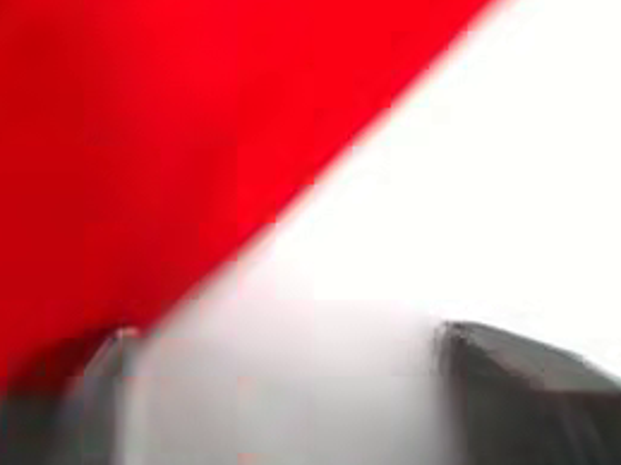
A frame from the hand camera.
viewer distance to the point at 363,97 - 4.4 in
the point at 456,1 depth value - 4.6 in
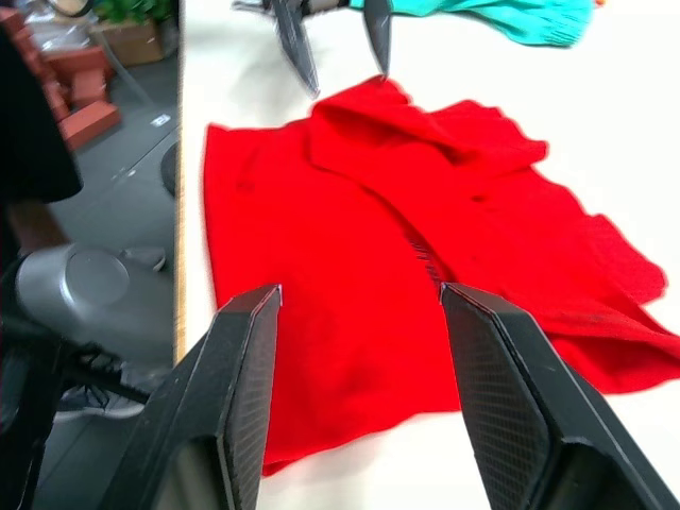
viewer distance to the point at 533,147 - 11.1 in
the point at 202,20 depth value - 16.9 in
